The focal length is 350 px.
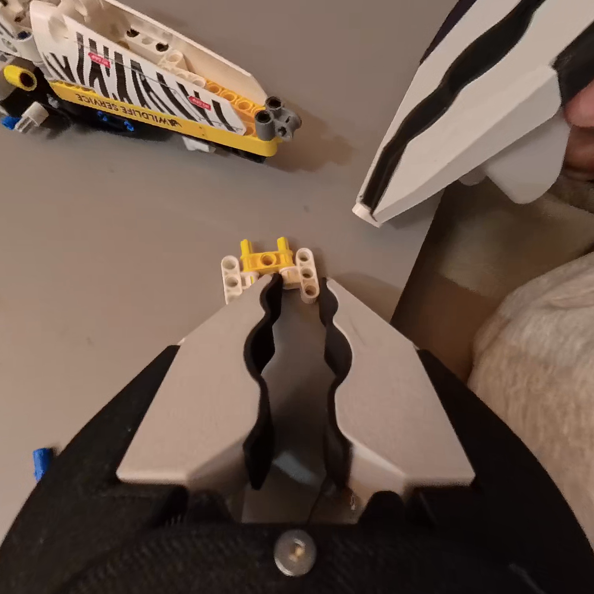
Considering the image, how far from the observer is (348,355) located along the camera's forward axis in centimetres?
9.4

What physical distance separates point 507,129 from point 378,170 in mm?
43

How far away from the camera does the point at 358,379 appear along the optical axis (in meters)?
0.084

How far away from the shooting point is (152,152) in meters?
0.181

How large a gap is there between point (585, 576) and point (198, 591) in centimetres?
5.6

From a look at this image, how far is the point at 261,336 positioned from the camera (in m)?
0.101

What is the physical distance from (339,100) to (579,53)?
4.65 inches

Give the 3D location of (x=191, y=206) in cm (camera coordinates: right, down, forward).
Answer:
(-5.0, -4.3, 17.0)

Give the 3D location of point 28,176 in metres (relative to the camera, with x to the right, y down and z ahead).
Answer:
(-0.130, -0.058, 0.175)

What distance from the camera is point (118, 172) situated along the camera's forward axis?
6.95 inches

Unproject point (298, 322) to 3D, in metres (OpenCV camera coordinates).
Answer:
(0.001, 0.012, 0.150)

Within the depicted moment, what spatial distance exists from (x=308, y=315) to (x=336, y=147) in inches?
3.65

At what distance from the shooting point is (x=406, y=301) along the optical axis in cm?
17.6

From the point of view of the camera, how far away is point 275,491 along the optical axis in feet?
0.413

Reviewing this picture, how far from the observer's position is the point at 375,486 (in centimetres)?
6.7

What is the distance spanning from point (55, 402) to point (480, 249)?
0.700 feet

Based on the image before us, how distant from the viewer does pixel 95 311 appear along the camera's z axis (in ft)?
0.494
